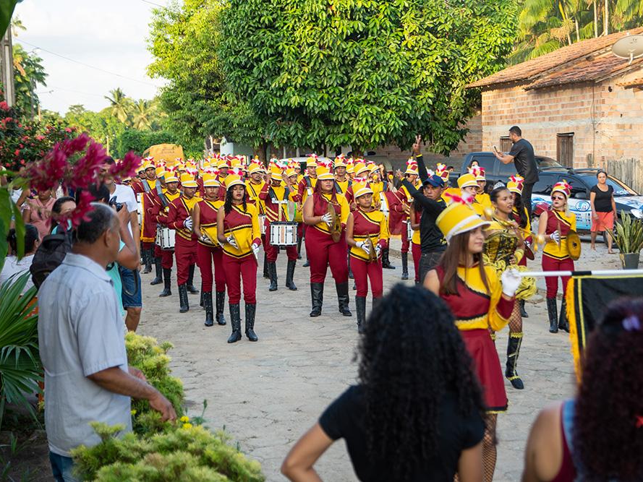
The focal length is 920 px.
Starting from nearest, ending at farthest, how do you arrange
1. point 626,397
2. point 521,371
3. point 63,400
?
point 626,397 → point 63,400 → point 521,371

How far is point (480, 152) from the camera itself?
81.8 feet

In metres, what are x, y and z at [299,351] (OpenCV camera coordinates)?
(-0.26, 1.28, 10.61)

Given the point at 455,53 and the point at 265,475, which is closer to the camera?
the point at 265,475

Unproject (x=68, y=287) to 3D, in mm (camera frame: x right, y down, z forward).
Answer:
(-1160, 212, 4219)

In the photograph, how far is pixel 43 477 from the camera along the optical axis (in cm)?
600

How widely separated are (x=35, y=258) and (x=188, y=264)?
7.24m

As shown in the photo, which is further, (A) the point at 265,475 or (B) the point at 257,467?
(A) the point at 265,475

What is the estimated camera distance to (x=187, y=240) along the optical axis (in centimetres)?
1404

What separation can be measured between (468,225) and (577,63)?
25906 mm

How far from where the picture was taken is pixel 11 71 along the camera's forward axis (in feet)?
71.1

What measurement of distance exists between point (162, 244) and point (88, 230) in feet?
33.9

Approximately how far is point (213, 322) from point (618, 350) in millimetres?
10246

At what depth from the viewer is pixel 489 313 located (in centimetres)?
586

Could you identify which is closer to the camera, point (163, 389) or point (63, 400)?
point (63, 400)

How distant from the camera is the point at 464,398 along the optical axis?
9.89ft

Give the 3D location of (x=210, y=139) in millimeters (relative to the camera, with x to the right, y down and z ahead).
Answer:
(-7596, -6956, 62667)

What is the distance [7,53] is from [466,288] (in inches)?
726

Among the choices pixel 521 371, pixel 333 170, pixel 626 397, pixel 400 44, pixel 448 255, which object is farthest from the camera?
pixel 400 44

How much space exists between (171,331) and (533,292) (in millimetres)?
6784

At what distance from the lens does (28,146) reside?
1532cm

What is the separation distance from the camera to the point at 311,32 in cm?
2983

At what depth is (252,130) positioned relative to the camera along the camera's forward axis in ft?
132
